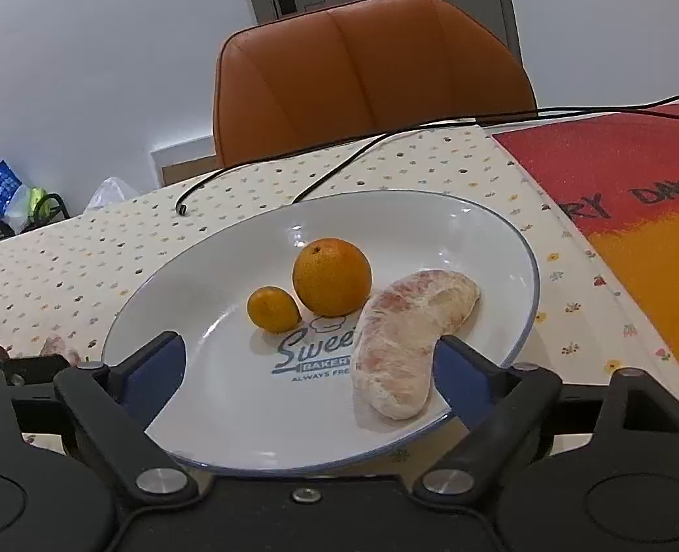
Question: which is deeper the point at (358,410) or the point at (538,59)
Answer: The point at (538,59)

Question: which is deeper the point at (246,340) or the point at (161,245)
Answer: The point at (161,245)

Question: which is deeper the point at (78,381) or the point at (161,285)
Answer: The point at (161,285)

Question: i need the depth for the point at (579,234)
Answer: 27 centimetres

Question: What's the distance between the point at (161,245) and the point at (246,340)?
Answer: 19 centimetres

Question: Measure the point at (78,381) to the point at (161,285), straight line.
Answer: 20 centimetres

